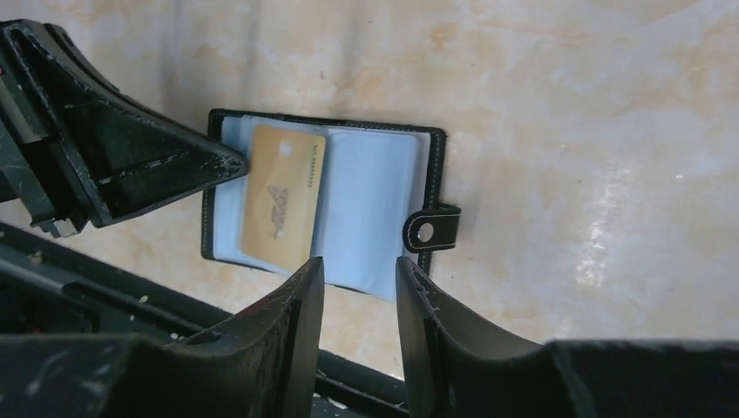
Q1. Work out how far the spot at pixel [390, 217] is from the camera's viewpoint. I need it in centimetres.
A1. 21.7 cm.

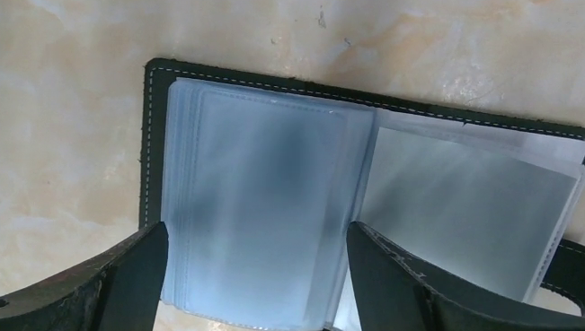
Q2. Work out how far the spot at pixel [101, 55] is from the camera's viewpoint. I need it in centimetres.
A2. 14.3 cm.

